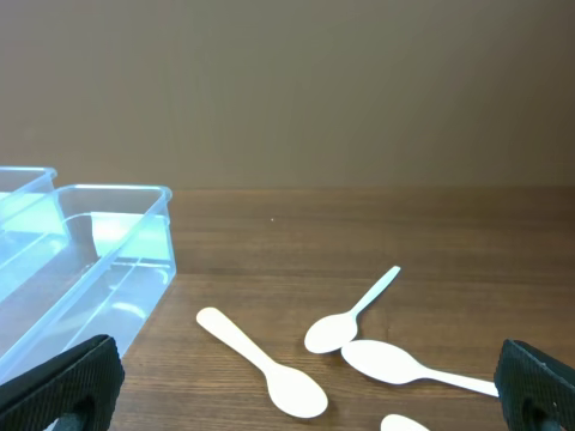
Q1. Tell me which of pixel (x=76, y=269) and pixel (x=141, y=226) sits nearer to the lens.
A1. pixel (x=141, y=226)

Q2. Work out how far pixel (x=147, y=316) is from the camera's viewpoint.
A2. 38.2 centimeters

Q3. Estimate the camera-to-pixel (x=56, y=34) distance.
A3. 55.4 centimeters

